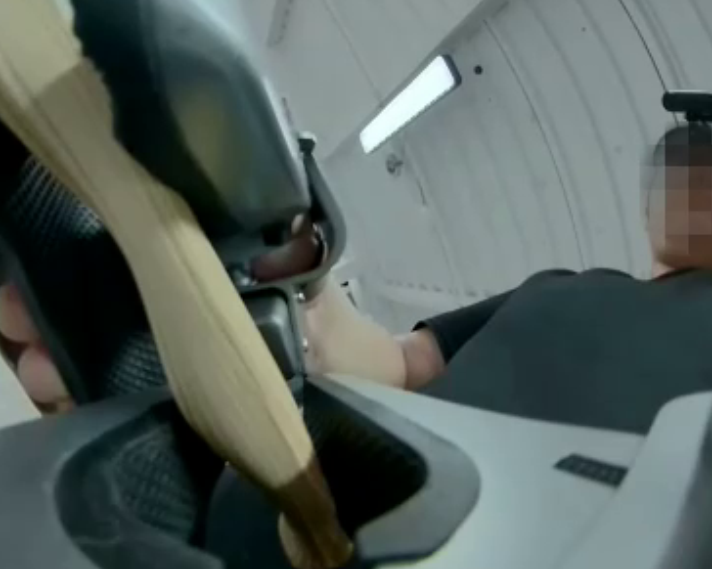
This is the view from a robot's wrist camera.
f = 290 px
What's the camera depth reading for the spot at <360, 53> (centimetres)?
215 centimeters
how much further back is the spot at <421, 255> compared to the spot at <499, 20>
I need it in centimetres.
171 centimeters
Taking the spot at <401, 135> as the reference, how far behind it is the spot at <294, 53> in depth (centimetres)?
51 centimeters
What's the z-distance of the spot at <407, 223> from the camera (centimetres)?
291 centimeters
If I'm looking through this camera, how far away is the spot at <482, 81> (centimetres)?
160 centimeters
